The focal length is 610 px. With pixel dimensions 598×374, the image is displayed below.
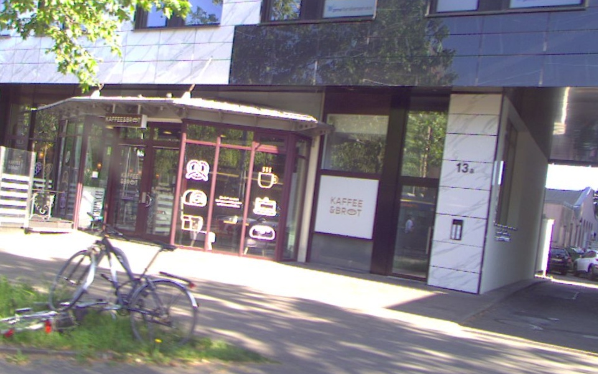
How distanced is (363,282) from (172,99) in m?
7.95

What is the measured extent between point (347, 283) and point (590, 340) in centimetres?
458

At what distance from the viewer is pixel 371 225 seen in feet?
49.4

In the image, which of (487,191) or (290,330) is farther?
(487,191)

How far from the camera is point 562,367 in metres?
7.63

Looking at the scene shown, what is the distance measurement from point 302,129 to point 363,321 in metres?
7.19

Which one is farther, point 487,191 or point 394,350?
point 487,191

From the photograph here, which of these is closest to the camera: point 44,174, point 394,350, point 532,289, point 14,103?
point 394,350

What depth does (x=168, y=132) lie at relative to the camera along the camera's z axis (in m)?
17.6

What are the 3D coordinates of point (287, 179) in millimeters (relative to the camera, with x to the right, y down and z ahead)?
(-287, -181, 14883)

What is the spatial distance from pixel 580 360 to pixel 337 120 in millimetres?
9419

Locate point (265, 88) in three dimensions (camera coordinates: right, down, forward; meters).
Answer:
(-0.92, -2.51, 16.47)

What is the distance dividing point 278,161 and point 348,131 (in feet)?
7.63

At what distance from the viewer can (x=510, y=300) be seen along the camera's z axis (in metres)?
14.6

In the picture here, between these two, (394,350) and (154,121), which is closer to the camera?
(394,350)

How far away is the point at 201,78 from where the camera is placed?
1596 centimetres

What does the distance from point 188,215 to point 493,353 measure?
8.74 metres

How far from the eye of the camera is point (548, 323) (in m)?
11.6

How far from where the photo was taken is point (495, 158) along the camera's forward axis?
13.8m

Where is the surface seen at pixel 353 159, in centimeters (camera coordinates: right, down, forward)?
(157, -77, 1844)

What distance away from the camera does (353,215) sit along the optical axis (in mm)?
15273

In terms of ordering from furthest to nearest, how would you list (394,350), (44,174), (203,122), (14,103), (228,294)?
(44,174) → (14,103) → (203,122) → (228,294) → (394,350)

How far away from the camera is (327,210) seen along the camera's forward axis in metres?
15.6
